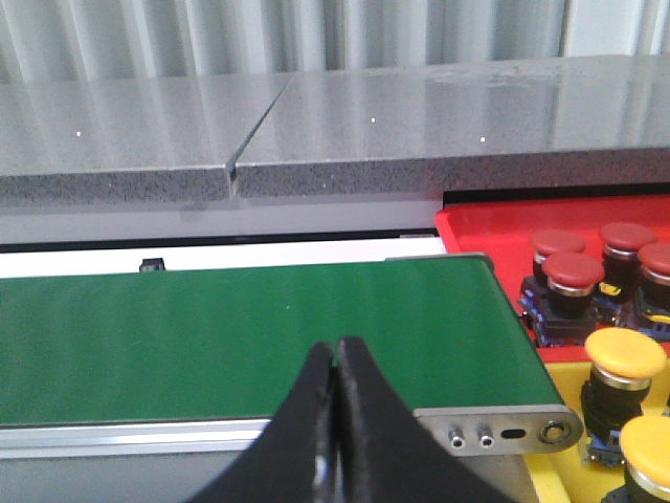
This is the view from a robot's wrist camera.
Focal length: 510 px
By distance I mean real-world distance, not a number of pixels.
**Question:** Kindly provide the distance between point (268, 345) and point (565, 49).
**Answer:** 40.1 inches

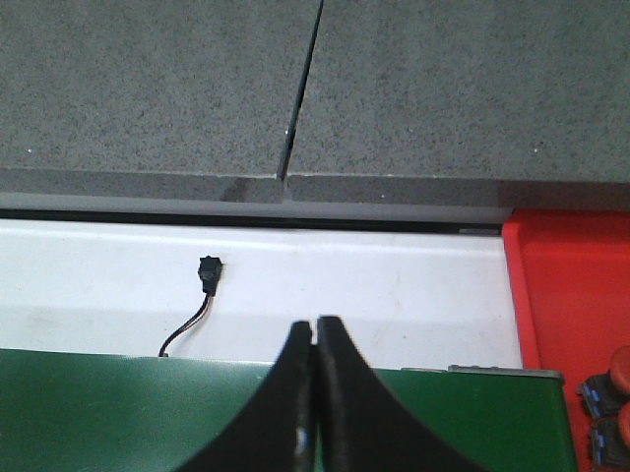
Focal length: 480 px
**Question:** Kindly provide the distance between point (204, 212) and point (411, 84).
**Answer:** 10.4 inches

